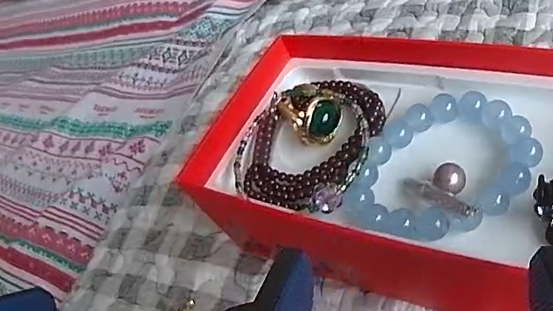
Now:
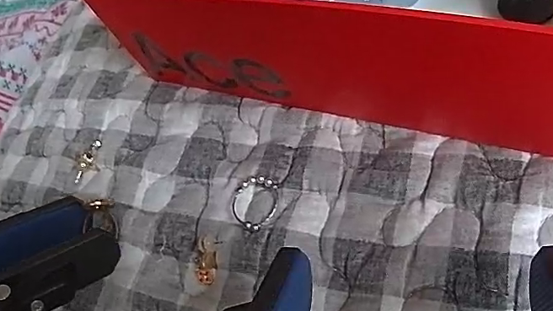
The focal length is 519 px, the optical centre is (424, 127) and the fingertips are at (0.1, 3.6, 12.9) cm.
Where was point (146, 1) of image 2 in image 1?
[240, 206]
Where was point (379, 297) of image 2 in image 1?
out of view
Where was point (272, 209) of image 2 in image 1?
out of view
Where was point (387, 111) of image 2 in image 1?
[451, 307]
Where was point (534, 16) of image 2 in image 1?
out of view
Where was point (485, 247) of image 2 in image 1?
out of view
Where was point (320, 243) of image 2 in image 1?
out of view
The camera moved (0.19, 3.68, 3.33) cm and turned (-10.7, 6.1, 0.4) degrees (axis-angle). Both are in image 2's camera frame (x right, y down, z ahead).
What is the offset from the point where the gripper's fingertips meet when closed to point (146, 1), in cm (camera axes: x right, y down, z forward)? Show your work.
In image 1: (240, 206)
Lens distortion: too large to triangulate
Depth ~ 14.7 cm
Right of the camera ~ -9.0 cm
Down from the camera ~ -4.1 cm
From the fingertips = (right, down, depth) - fingertips = (-9.0, -4.1, 14.7) - (0.1, 3.6, 12.9) = (-9.1, -7.7, 1.8) cm
Between the fingers? no
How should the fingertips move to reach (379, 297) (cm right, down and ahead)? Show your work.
In image 1: out of view, so can't triangulate
Depth ~ 14.0 cm
Right of the camera ~ -1.3 cm
Down from the camera ~ 4.8 cm
From the fingertips = (right, down, depth) - fingertips = (-1.3, 4.8, 14.0) - (0.1, 3.6, 12.9) = (-1.4, 1.2, 1.1) cm
Between the fingers? maybe
